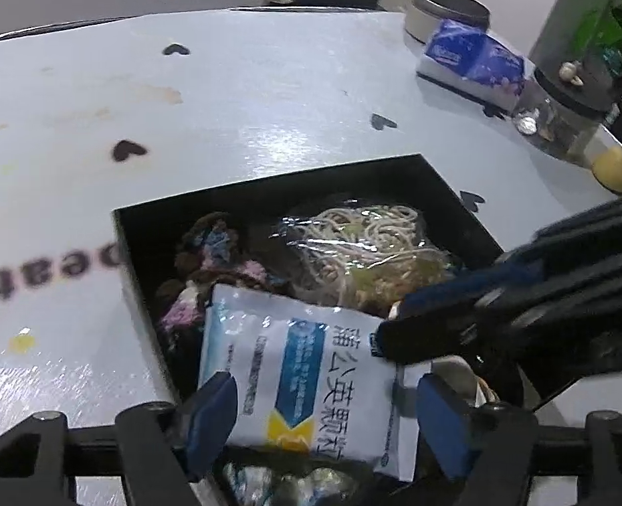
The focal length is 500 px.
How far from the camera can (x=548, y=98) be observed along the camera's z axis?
0.466m

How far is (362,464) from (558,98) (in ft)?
1.419

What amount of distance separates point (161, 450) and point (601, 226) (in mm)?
172

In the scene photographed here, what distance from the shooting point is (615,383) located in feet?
1.024

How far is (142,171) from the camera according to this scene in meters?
0.353

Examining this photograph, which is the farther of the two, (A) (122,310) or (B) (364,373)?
(A) (122,310)

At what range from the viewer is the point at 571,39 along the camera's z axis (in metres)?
1.637

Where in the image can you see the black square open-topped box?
[132,262]

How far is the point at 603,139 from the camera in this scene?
0.565 metres

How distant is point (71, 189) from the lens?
0.327 m

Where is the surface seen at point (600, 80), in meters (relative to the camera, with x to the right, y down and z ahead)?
(1.089, -0.665, 1.584)

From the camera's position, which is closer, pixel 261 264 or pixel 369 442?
pixel 369 442

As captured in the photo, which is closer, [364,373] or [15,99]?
[364,373]

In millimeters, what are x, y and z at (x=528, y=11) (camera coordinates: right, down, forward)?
(814, -924, 1603)

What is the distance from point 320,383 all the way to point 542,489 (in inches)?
6.55

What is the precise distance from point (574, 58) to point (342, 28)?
1.478 m

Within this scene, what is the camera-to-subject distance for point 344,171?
0.293m

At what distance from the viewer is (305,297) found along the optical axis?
25.2 cm
